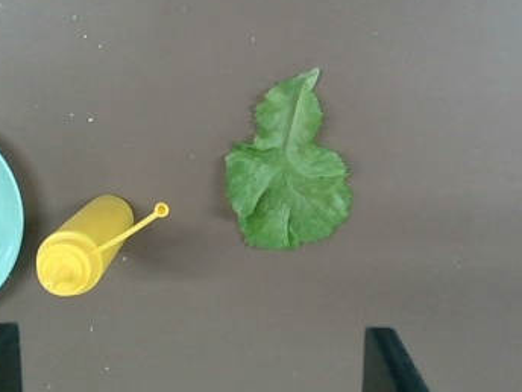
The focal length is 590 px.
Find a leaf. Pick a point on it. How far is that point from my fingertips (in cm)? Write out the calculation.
Where the fingertips would meet: at (198, 341), depth ≈ 16.4 cm
Leaf: at (287, 192), depth ≈ 53.3 cm
Ahead = object depth - fingertip depth = 53.3 - 16.4 = 36.9 cm
Right of the fingertips ≈ 5.6 cm
Down from the fingertips ≈ -0.1 cm
Distance = √(ahead² + right² + down²) = √(36.9² + 5.6² + (-0.1)²) = 37.3 cm
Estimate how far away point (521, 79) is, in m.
0.54
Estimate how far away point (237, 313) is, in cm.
55.8
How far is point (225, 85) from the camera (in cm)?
54.0
